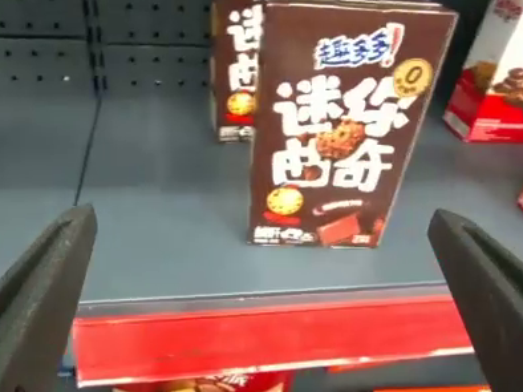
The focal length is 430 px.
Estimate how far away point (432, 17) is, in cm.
19.2
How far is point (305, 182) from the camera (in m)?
0.248
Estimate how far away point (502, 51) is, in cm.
36.7
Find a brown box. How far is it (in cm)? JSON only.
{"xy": [351, 51], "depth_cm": 20.2}
